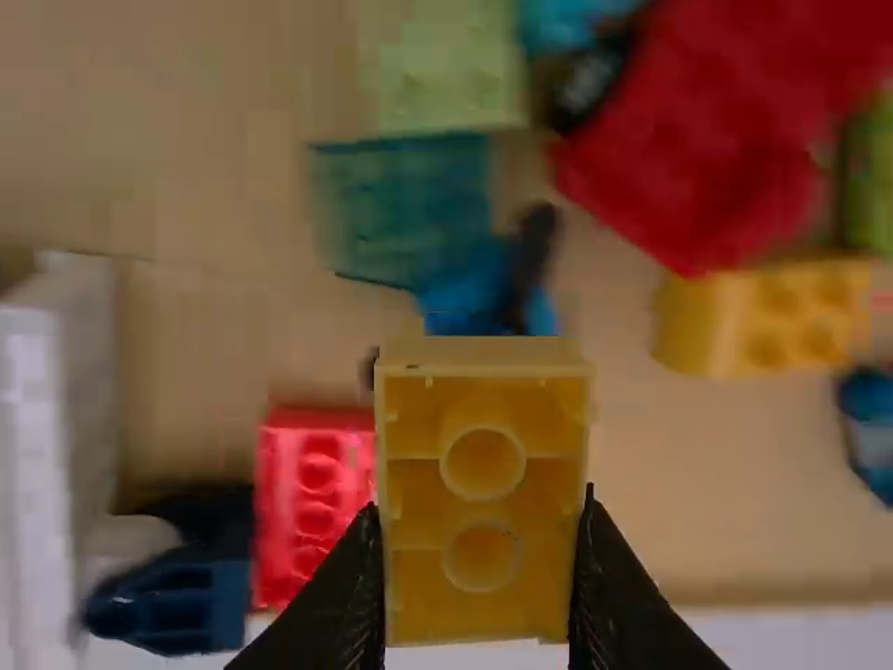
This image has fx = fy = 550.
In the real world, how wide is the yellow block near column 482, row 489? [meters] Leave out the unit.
0.032
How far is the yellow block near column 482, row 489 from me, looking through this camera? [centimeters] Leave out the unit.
8.2
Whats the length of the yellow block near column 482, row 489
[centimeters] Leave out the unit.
4.8
